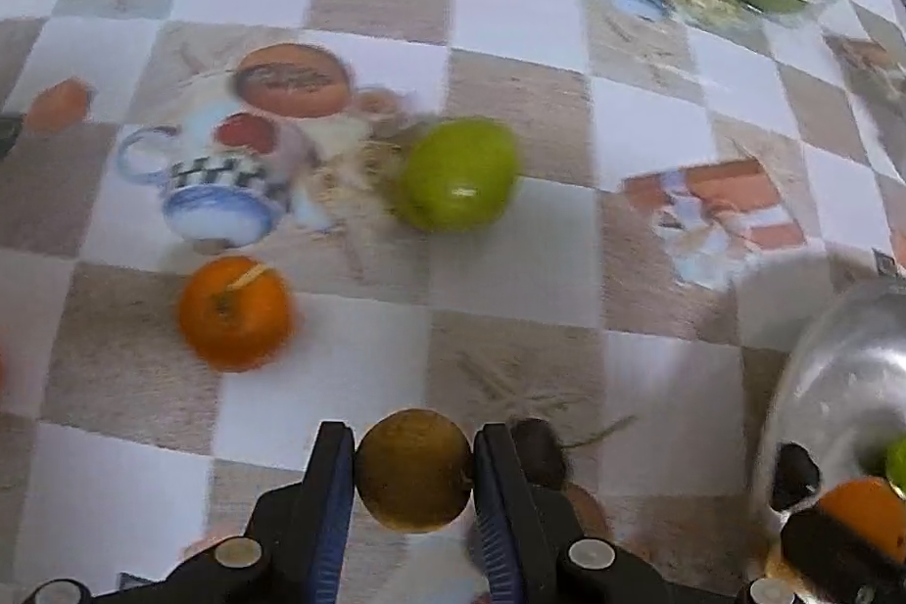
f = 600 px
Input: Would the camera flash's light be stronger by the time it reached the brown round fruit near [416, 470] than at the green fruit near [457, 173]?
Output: yes
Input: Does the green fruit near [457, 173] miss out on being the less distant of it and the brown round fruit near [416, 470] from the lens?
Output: yes
